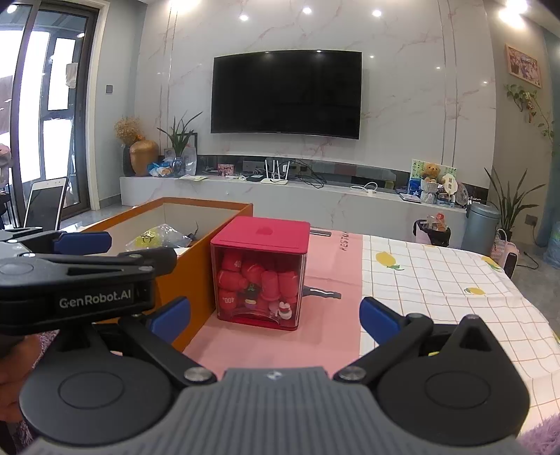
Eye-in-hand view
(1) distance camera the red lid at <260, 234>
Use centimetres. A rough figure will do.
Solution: 32 cm
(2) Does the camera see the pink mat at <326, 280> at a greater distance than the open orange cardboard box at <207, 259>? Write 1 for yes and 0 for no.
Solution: 1
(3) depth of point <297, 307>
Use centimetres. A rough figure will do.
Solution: 32 cm
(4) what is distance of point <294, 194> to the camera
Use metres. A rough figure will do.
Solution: 1.81 m
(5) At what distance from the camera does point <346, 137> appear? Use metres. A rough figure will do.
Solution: 1.71 m
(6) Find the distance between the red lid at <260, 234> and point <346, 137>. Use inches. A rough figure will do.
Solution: 65 in
